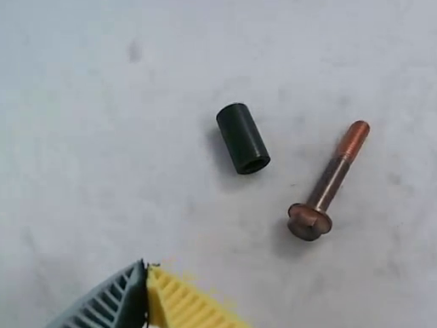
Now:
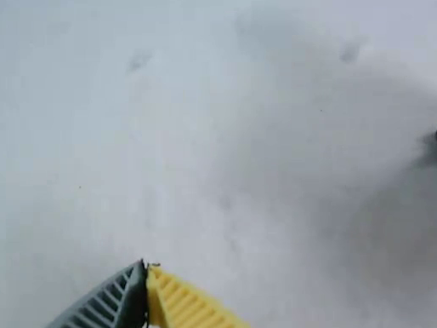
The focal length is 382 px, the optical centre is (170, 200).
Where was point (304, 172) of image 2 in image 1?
[105, 184]
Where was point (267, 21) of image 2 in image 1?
[52, 20]
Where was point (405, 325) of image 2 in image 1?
hidden
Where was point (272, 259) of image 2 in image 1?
[82, 284]
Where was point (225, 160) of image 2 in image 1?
[24, 185]
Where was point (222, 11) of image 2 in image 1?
[3, 10]
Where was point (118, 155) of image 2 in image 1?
out of view
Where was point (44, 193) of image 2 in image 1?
out of view
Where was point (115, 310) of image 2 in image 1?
on the gripper
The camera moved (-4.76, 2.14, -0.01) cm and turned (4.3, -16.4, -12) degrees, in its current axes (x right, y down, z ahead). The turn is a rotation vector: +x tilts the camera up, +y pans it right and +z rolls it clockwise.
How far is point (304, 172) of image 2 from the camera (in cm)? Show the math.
Same point in image 1: (105, 184)
Lens distortion: small
With the camera's turn undone = (105, 184) rotated by (-4.3, 16.4, 12) degrees = (216, 211)
Shift in x = 216 − 304 = -88 px
Pixels from centre = 216 − 170 = 46 px
Depth = (focal length × move right − pixels from centre × move ahead) ÷ shift = (382 × (-4.76) − 46 × (-0.01)) ÷ (-88) = (-1818.32 − (-0.46)) ÷ (-88) = -1817.86 ÷ (-88) = 20.7 cm
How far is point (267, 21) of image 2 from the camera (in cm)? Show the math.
Same point in image 1: (52, 20)
Lens distortion: small
With the camera's turn undone = (52, 20) rotated by (-4.3, 16.4, 12) degrees = (200, 51)
Shift in x = 200 − 267 = -67 px
Pixels from centre = 200 − 170 = 30 px
Depth = (focal length × move right − pixels from centre × move ahead) ÷ shift = (382 × (-4.76) − 30 × (-0.01)) ÷ (-67) = (-1818.32 − (-0.3)) ÷ (-67) = -1818.02 ÷ (-67) = 27.1 cm
